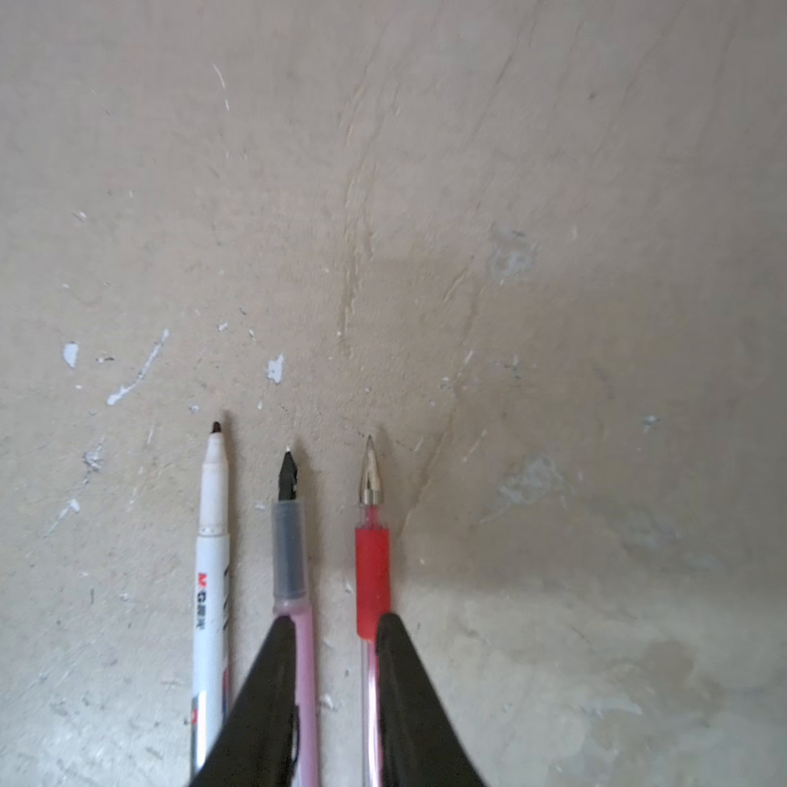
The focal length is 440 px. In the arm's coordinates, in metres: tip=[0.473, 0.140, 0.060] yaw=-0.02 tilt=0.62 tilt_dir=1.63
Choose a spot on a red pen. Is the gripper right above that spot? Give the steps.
Red pen: pixel (373, 557)
Where the gripper would land: (339, 590)
Offset right in the picture ≈ 0.010 m
Offset up in the picture ≈ 0.011 m
Picture right, in the arm's axes = (cos(yaw), sin(yaw)) = (cos(-0.02), sin(-0.02)) = (1.000, -0.020)
Picture up, in the arm's axes = (-sin(yaw), cos(yaw)) = (0.020, 1.000)
Move = offset right * picture right + offset up * picture up = 0.010 * (1.000, -0.020) + 0.011 * (0.020, 1.000) = (0.010, 0.011) m
Goal = tip + move = (0.473, 0.140) + (0.010, 0.011) = (0.483, 0.151) m
Distance to move = sqrt(0.010^2 + 0.011^2) = 0.015 m
Lined up (within 0.02 m)? 0.015 < 0.02, so yes
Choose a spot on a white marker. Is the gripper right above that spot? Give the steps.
White marker: pixel (212, 545)
Where the gripper would land: (339, 590)
Offset right in the picture ≈ -0.038 m
Offset up in the picture ≈ 0.013 m
Picture right, in the arm's axes = (cos(yaw), sin(yaw)) = (cos(-0.02), sin(-0.02)) = (1.000, -0.020)
Picture up, in the arm's axes = (-sin(yaw), cos(yaw)) = (0.020, 1.000)
Move = offset right * picture right + offset up * picture up = -0.038 * (1.000, -0.020) + 0.013 * (0.020, 1.000) = (-0.038, 0.014) m
Goal = tip + move = (0.473, 0.140) + (-0.038, 0.014) = (0.435, 0.154) m
Distance to move = sqrt((-0.038)^2 + 0.014^2) = 0.040 m
Lined up (within 0.02 m)? 0.040 >= 0.02, so no
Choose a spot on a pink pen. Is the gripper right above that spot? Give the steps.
Pink pen: pixel (291, 551)
Where the gripper would land: (339, 590)
Offset right in the picture ≈ -0.014 m
Offset up in the picture ≈ 0.013 m
Picture right, in the arm's axes = (cos(yaw), sin(yaw)) = (cos(-0.02), sin(-0.02)) = (1.000, -0.020)
Picture up, in the arm's axes = (-sin(yaw), cos(yaw)) = (0.020, 1.000)
Move = offset right * picture right + offset up * picture up = -0.014 * (1.000, -0.020) + 0.013 * (0.020, 1.000) = (-0.014, 0.013) m
Goal = tip + move = (0.473, 0.140) + (-0.014, 0.013) = (0.459, 0.153) m
Distance to move = sqrt((-0.014)^2 + 0.013^2) = 0.019 m
Lined up (within 0.02 m)? 0.019 < 0.02, so yes
